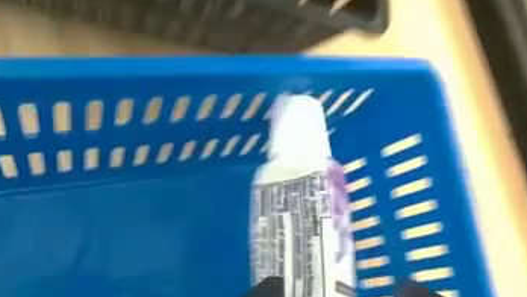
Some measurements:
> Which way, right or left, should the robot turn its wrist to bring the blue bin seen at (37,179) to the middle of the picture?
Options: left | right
left
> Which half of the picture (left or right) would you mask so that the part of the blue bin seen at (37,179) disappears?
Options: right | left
left
